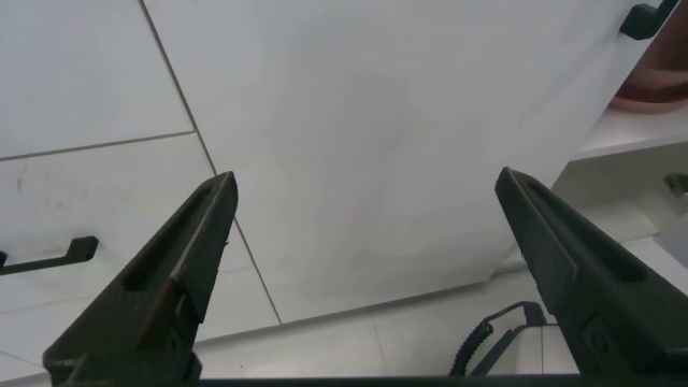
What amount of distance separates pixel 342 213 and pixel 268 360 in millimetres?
416

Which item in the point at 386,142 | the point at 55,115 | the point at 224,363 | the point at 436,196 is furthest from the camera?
the point at 224,363

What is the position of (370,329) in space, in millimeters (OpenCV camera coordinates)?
(51, 247, 673)

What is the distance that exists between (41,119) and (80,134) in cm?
2.1

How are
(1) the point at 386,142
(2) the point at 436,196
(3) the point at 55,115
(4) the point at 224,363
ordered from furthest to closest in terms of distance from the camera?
1. (4) the point at 224,363
2. (2) the point at 436,196
3. (1) the point at 386,142
4. (3) the point at 55,115

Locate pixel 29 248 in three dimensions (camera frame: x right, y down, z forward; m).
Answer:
(-0.275, 0.042, 0.303)

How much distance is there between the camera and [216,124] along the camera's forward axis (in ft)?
0.79

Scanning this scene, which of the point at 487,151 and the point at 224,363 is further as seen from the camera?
the point at 224,363

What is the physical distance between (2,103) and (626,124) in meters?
0.60

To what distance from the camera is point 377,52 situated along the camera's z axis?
0.22 m

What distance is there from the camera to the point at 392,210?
374 millimetres

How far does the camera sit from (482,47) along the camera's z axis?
0.24 metres

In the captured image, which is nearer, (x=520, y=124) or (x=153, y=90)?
(x=153, y=90)

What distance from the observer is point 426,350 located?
647 millimetres

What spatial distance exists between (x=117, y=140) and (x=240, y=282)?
243 mm

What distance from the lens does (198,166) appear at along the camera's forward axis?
0.880 feet

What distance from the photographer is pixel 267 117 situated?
246mm

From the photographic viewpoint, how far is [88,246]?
12.05 inches

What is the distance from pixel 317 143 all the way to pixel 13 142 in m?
0.20

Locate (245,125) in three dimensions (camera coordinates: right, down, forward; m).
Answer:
(-0.069, -0.053, 0.247)

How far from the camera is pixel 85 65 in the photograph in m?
0.19

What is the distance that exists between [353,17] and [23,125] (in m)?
0.21

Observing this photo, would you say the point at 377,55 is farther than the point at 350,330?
No
